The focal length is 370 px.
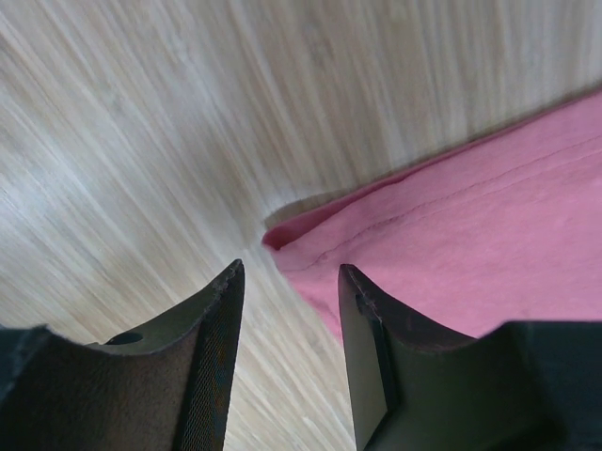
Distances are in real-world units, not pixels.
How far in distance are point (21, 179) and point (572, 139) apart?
200 millimetres

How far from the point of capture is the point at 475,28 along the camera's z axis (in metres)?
0.105

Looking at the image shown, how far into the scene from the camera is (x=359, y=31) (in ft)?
0.351

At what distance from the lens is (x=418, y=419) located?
63mm

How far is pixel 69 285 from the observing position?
0.569 feet

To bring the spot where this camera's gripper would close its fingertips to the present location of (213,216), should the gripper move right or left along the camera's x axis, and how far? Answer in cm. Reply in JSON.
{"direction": "left", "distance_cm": 3.2}

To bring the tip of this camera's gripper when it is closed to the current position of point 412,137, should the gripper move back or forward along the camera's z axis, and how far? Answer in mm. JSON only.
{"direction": "back", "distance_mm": 24}

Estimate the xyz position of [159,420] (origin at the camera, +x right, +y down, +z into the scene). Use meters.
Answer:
(-0.024, 0.032, 0.061)

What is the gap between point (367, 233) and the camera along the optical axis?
0.149 m

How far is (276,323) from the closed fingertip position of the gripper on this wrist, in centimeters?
4.7

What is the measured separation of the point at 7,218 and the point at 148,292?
0.065 metres

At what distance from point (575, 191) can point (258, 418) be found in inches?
8.58

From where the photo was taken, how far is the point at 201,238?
0.154 metres

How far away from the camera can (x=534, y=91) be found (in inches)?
4.52

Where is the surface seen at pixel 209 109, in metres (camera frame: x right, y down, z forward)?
(-0.031, -0.039, 0.122)

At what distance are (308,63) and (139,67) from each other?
0.053m

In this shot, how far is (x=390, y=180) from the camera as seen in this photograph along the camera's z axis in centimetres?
13.5

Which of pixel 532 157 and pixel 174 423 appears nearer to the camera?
pixel 174 423

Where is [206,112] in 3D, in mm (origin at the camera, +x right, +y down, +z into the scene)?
(-32, -38, 122)

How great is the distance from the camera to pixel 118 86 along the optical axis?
118 millimetres

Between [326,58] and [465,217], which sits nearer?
[326,58]

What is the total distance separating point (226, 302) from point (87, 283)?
0.097 meters

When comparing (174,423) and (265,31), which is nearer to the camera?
(174,423)

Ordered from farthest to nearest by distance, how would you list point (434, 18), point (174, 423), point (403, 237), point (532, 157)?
point (403, 237) → point (532, 157) → point (434, 18) → point (174, 423)

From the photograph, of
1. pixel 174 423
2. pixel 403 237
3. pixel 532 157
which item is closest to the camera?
pixel 174 423

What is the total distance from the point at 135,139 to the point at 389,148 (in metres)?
0.089

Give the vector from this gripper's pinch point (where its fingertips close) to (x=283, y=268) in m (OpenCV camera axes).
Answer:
(-0.005, -0.001, 0.011)
